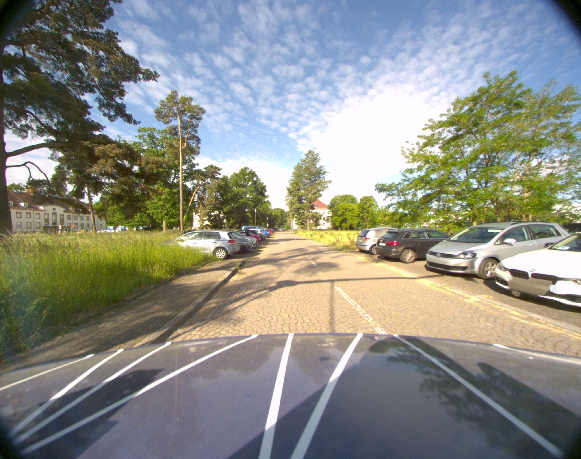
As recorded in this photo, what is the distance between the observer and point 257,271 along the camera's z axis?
26.4ft

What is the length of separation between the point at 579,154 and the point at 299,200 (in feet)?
212

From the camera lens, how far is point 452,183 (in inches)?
504

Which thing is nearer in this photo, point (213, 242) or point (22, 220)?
point (213, 242)

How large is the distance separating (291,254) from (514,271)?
969 centimetres

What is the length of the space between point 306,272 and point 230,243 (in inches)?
178

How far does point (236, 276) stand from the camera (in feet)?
24.0

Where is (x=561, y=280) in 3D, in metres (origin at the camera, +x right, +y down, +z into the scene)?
(4.71, 0.85, 3.57)

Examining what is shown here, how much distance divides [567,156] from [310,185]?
64.6 metres

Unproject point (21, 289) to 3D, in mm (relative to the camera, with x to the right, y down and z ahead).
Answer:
(-4258, 916, 3215)

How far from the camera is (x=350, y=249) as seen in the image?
46.3 feet

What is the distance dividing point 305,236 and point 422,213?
2486 cm

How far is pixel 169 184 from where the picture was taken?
56549 mm

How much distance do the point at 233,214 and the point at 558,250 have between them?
69840mm

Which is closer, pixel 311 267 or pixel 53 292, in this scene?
pixel 53 292

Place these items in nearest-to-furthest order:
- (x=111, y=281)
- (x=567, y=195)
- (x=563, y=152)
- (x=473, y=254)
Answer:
(x=111, y=281) → (x=473, y=254) → (x=563, y=152) → (x=567, y=195)

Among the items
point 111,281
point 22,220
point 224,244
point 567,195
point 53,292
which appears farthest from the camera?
point 22,220

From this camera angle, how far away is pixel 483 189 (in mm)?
11644

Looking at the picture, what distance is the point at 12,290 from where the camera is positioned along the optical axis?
3.10 meters

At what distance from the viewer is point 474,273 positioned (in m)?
5.63

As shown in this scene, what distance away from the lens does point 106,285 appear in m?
4.35

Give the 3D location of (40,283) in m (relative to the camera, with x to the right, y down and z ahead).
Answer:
(-4.22, 0.86, 3.42)

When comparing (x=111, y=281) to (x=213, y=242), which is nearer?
(x=111, y=281)
